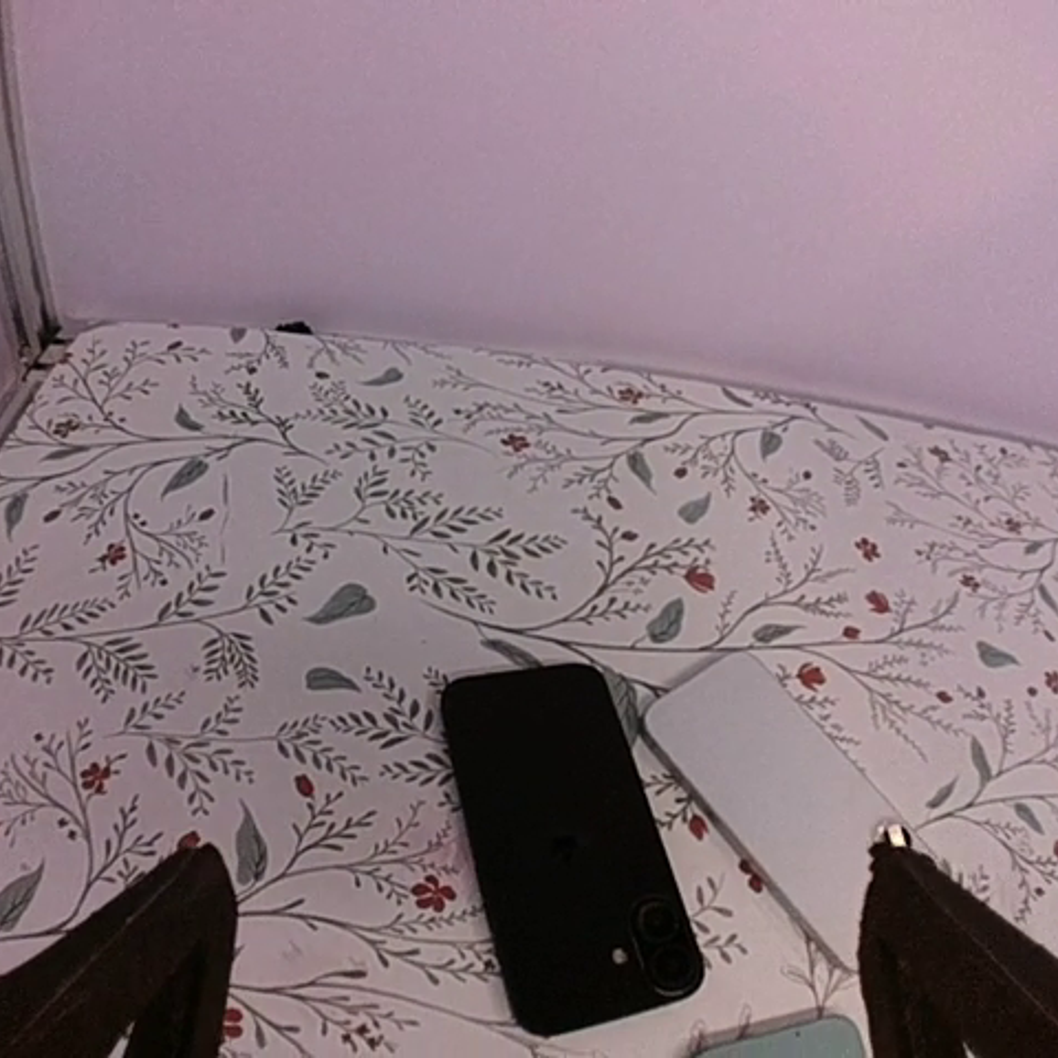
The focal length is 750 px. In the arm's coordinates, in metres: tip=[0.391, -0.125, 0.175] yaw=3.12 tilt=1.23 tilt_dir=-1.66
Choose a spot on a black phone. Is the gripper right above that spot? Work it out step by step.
Black phone: pixel (589, 924)
Going straight down, the gripper lands at: (449, 1022)
Offset right in the image ≈ 0.047 m
Offset up in the image ≈ 0.038 m
Image right, in the arm's axes = (cos(yaw), sin(yaw)) = (cos(3.12), sin(3.12)) = (-1.000, 0.022)
Image up, in the arm's axes = (-sin(yaw), cos(yaw)) = (-0.022, -1.000)
Move = offset right · image right + offset up · image up = 0.047 · (-1.000, 0.022) + 0.038 · (-0.022, -1.000) = (-0.048, -0.037) m
Target = tip + move = (0.391, -0.125) + (-0.048, -0.037) = (0.343, -0.162) m
Distance to move = √((-0.048)² + (-0.037)²) = 0.061 m
Lined up (within 0.02 m)? 0.061 ≥ 0.02, so no
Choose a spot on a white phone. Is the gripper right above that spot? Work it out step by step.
White phone: pixel (781, 792)
Going straight down, the gripper lands at: (449, 1022)
Offset right in the image ≈ 0.131 m
Offset up in the image ≈ 0.093 m
Image right, in the arm's axes = (cos(yaw), sin(yaw)) = (cos(3.12), sin(3.12)) = (-1.000, 0.022)
Image up, in the arm's axes = (-sin(yaw), cos(yaw)) = (-0.022, -1.000)
Move = offset right · image right + offset up · image up = 0.131 · (-1.000, 0.022) + 0.093 · (-0.022, -1.000) = (-0.133, -0.090) m
Target = tip + move = (0.391, -0.125) + (-0.133, -0.090) = (0.258, -0.215) m
Distance to move = √((-0.133)² + (-0.090)²) = 0.161 m
Lined up (within 0.02 m)? 0.161 ≥ 0.02, so no
